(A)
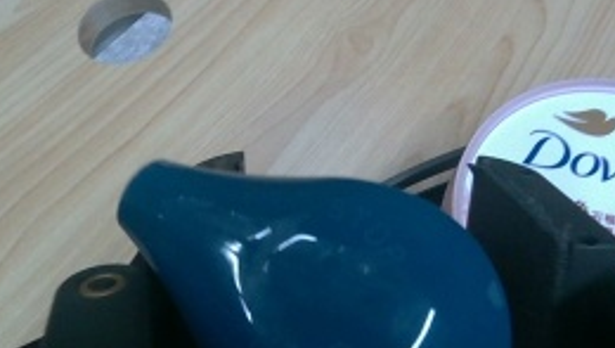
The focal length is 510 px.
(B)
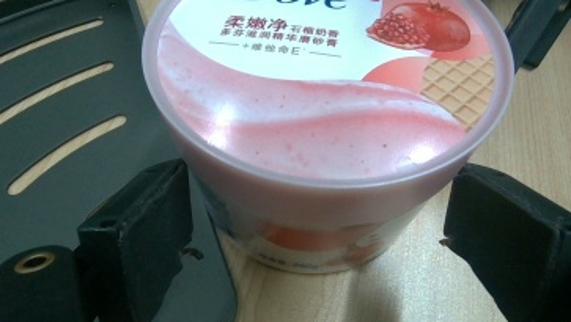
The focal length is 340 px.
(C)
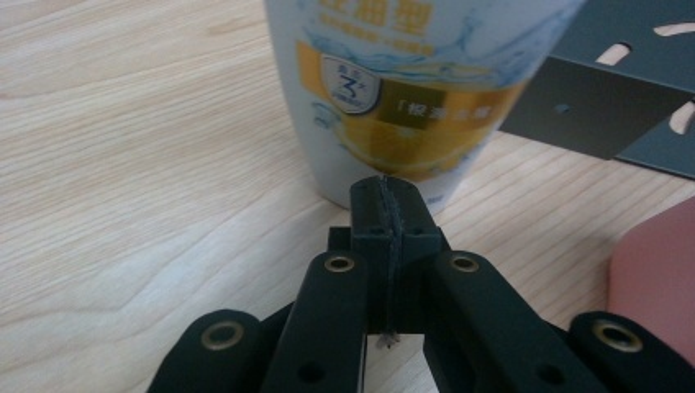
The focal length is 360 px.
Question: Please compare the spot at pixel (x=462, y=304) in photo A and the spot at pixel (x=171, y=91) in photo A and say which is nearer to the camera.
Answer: the spot at pixel (x=462, y=304) in photo A

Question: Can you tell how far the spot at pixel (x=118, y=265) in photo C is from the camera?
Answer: 0.118 m

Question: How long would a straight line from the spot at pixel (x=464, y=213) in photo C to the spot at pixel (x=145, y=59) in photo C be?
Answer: 0.154 m

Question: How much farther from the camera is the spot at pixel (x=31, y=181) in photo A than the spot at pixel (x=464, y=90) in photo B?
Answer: 0.163 m

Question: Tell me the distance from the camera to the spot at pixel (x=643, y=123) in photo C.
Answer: 0.127 m

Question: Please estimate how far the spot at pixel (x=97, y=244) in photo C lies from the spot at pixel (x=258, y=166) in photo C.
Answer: 0.061 m

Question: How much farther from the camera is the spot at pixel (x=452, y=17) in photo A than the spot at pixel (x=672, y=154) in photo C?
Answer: 0.118 m

